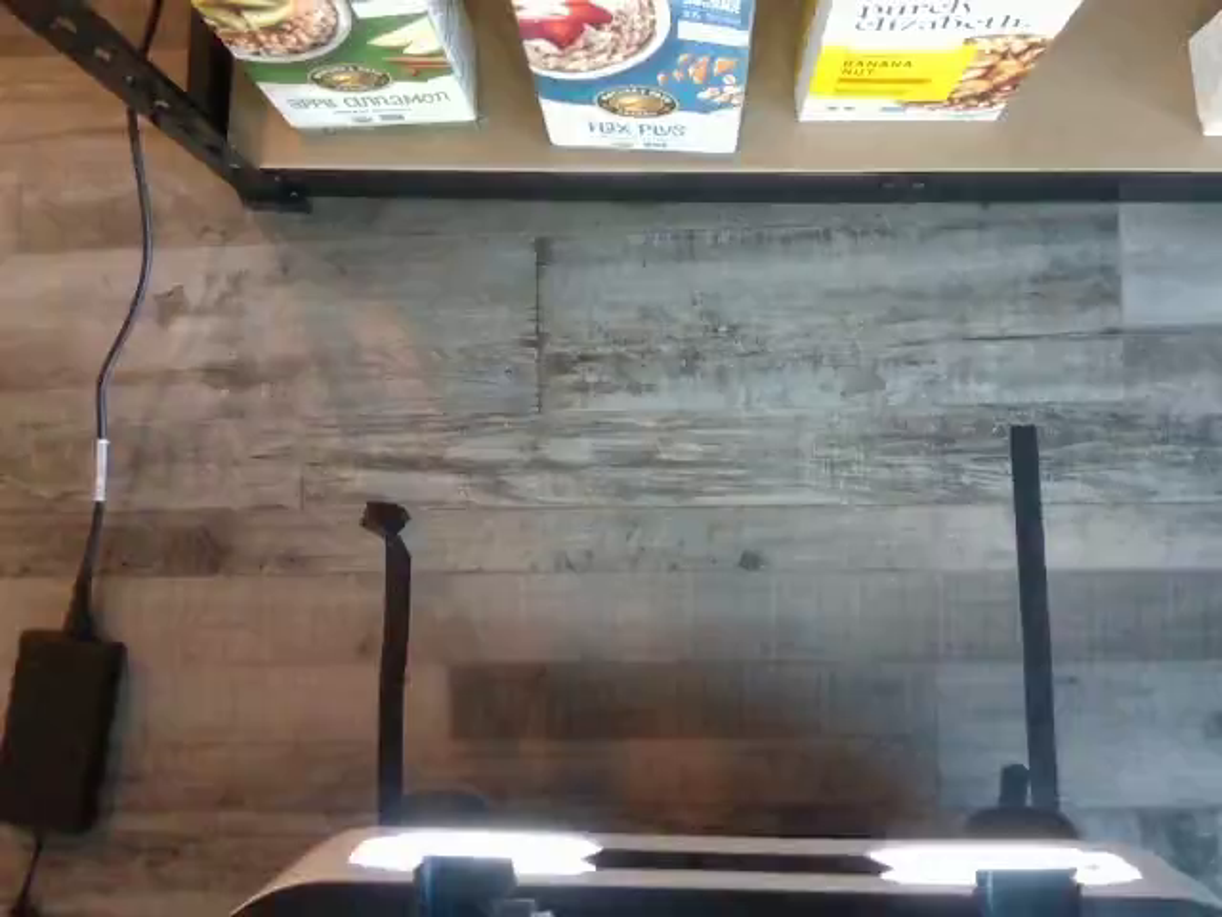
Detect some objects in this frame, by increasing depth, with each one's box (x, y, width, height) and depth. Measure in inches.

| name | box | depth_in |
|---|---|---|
| blue cereal box | [512, 0, 242, 153] | 26.1 |
| white box | [796, 0, 287, 120] | 26.4 |
| white box | [193, 0, 282, 128] | 26.9 |
| black power adapter | [0, 630, 126, 207] | 33.3 |

